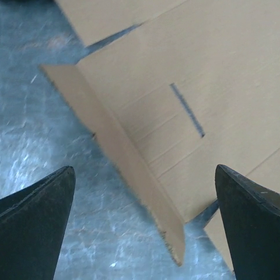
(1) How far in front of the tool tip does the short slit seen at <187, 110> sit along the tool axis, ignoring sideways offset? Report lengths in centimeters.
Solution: 9.7 centimeters
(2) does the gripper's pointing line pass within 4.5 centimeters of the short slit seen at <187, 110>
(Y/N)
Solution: N
